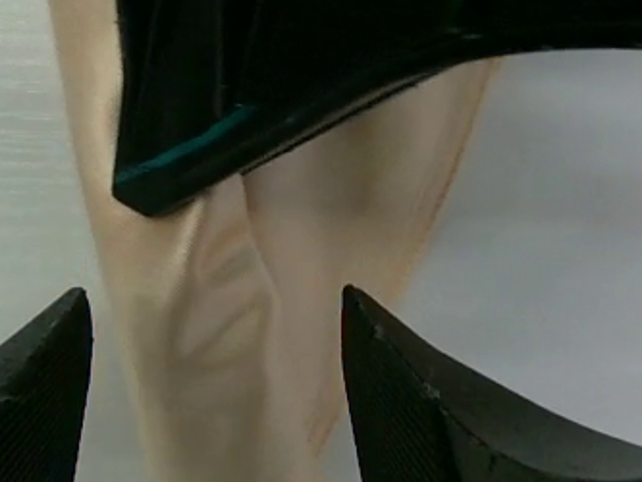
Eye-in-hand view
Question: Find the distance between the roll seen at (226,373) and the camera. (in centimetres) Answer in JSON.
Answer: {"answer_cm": 17.1}

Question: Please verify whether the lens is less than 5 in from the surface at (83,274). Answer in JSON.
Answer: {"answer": false}

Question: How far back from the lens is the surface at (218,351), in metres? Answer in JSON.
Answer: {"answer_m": 0.169}

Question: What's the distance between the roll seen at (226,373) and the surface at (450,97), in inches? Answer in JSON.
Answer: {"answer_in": 3.8}

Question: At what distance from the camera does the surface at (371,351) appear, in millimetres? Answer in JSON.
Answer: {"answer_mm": 126}

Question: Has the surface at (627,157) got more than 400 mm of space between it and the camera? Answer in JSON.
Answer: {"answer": false}

